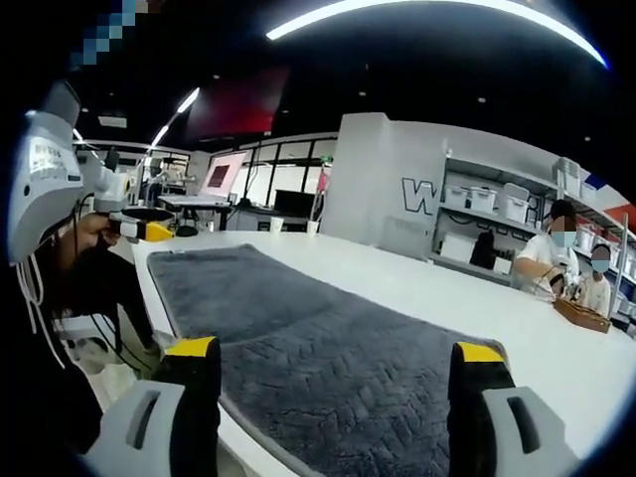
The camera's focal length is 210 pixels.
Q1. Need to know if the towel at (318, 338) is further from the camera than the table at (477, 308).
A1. no

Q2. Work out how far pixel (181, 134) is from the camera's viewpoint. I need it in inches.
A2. 153.2 in

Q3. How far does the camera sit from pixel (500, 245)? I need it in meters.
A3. 2.029 m

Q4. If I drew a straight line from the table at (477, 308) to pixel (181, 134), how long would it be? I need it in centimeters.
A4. 634.3 cm

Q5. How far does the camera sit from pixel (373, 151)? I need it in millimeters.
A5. 2731 mm

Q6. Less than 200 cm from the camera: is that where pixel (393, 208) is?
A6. no

